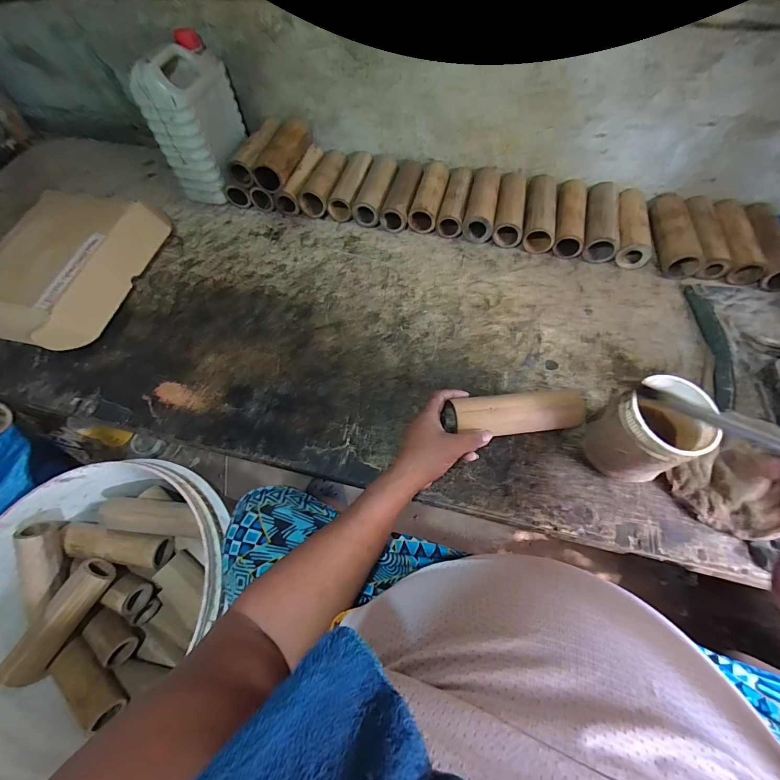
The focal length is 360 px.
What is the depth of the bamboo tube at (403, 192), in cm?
74.9
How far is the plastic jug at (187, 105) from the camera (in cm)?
71.0
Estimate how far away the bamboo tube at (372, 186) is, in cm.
75.7
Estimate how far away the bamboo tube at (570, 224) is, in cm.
71.4
